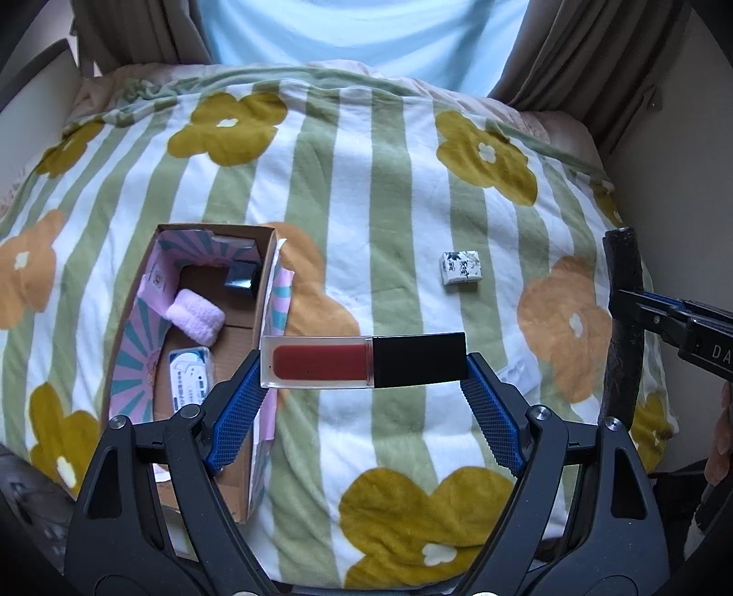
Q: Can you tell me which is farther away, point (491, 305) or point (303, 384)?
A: Point (491, 305).
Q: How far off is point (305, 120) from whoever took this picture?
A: 50.3 centimetres.
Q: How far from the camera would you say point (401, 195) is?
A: 47.1 centimetres.
